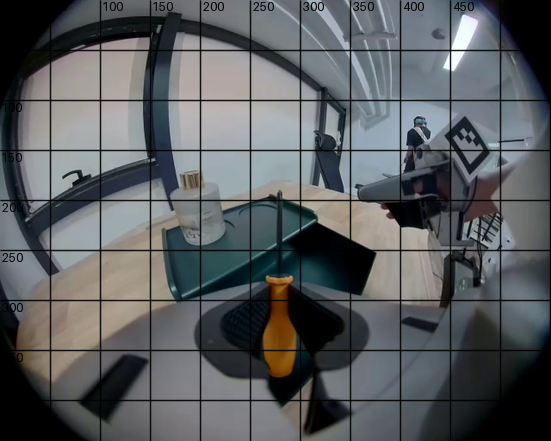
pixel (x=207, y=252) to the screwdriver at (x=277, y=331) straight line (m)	0.12
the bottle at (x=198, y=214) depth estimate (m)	0.15
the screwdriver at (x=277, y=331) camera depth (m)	0.10
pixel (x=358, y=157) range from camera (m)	2.32
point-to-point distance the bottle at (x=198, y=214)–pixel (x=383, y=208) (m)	0.26
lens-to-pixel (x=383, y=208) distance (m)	0.16
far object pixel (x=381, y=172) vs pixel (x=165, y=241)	pixel (x=381, y=172)
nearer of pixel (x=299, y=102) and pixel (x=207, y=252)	pixel (x=207, y=252)
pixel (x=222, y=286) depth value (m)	0.13
